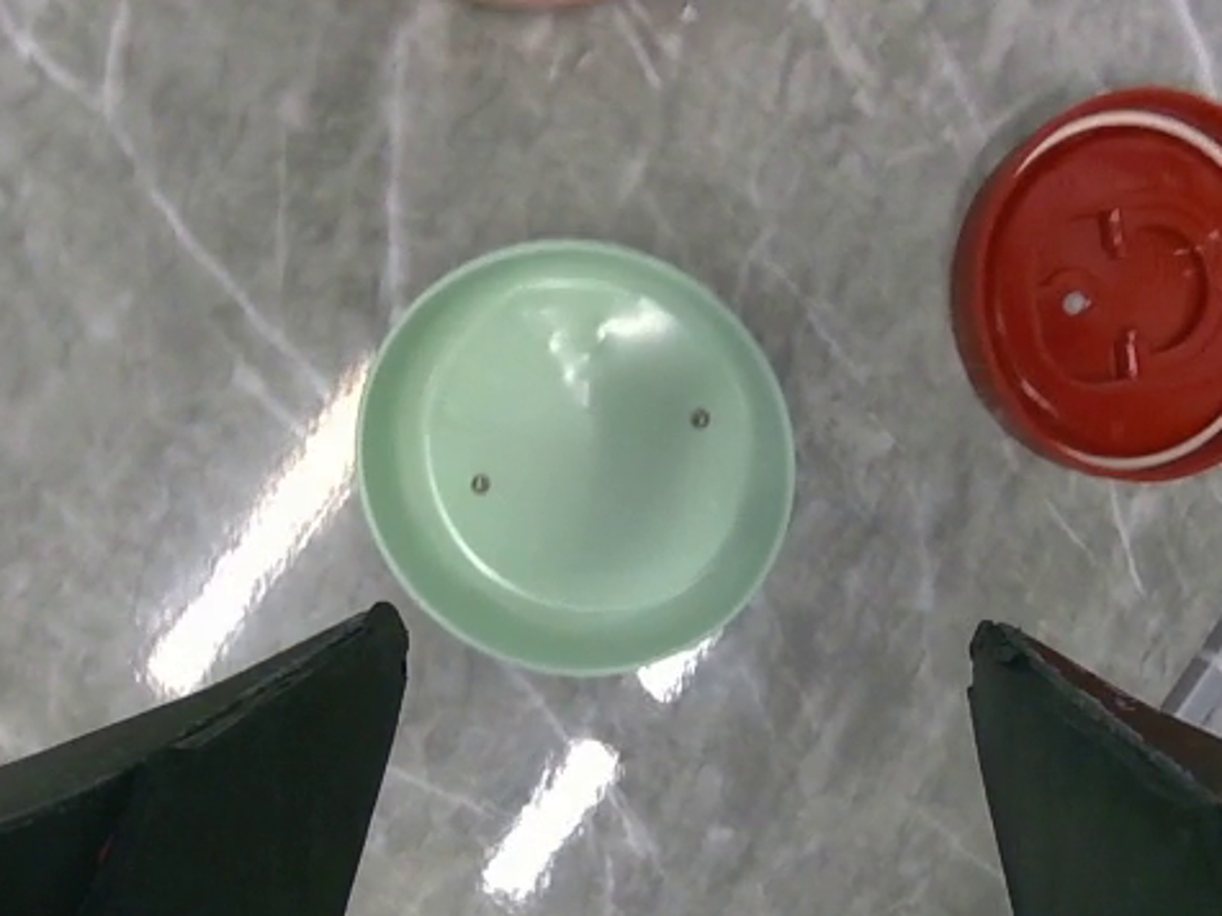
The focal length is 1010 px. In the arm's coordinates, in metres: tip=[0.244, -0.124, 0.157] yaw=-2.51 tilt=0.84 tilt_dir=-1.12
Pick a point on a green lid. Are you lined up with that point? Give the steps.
Green lid: at (577, 456)
Spot straight below the gripper: (612, 556)
Error right in the picture: about -0.009 m
Error up in the picture: about 0.028 m
Picture right, in the arm's axes = (cos(yaw), sin(yaw)) = (cos(-2.51), sin(-2.51)) = (-0.807, -0.590)
Picture up, in the arm's axes = (-sin(yaw), cos(yaw)) = (0.590, -0.807)
Move = error right * picture right + error up * picture up = -0.009 * (-0.807, -0.590) + 0.028 * (0.590, -0.807) = (0.024, -0.017) m
Target = tip + move = (0.244, -0.124) + (0.024, -0.017) = (0.268, -0.141) m
Length of the move = sqrt(0.024^2 + (-0.017)^2) = 0.029 m
Lined up (within 0.02 m)? 0.029 >= 0.02, so no
